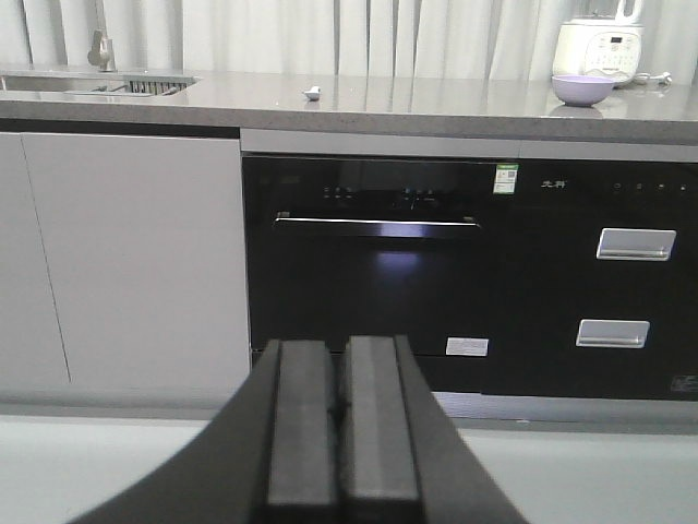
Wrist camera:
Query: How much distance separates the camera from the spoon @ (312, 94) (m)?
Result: approximately 1.205 m
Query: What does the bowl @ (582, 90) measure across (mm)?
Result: approximately 67 mm
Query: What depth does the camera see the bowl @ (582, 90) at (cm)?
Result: approximately 116.9 cm
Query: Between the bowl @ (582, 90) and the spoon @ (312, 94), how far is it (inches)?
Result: approximately 23.1 in
